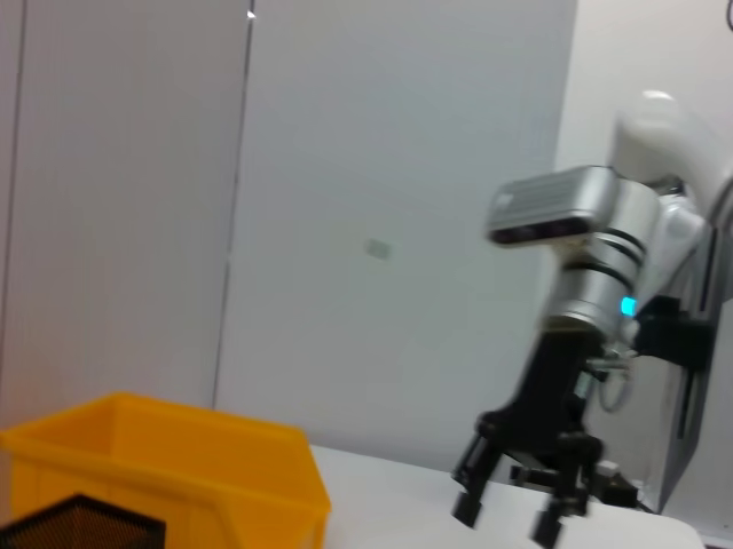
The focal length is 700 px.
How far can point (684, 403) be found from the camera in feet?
6.711

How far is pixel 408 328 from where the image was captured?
89.5cm

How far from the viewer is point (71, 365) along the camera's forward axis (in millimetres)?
626

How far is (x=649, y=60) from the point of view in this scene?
234.6cm

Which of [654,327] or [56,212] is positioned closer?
[56,212]

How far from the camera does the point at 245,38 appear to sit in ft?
2.944

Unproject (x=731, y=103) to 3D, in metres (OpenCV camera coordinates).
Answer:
(1.228, -0.575, 2.325)

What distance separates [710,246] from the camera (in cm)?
200.3

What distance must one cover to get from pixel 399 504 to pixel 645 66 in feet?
6.806

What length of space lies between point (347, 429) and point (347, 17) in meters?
0.528

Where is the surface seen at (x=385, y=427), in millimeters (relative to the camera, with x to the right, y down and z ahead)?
(34, 197, 912)

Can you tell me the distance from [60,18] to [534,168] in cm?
54.0

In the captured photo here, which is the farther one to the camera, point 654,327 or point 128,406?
point 654,327

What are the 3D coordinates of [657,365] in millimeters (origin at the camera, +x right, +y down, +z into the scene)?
(1032, 306, 2433)

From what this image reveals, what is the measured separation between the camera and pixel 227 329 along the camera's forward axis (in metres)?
0.946

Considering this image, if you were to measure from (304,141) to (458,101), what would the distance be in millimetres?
202

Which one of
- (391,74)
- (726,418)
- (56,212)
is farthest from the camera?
(726,418)

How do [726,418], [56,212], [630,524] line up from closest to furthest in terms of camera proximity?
[56,212] < [630,524] < [726,418]

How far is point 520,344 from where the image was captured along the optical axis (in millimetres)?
872

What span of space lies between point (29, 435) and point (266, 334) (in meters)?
0.432

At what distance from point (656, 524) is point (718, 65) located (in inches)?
78.98

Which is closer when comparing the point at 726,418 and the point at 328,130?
the point at 328,130

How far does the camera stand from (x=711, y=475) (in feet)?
6.515
